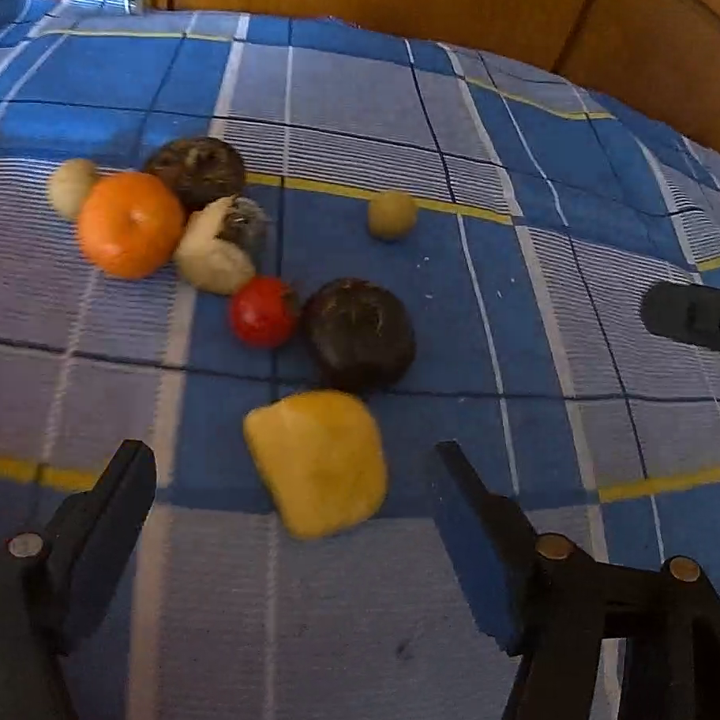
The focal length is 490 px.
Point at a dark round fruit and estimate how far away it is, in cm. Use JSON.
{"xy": [357, 325], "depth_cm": 17.1}
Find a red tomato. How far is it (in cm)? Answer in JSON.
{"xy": [264, 304], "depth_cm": 17.0}
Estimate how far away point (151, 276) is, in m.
0.195
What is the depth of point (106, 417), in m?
0.159
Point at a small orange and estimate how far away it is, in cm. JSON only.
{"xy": [129, 229], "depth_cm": 16.9}
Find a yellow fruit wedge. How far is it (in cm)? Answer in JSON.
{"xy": [313, 443], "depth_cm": 13.9}
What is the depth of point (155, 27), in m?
0.318
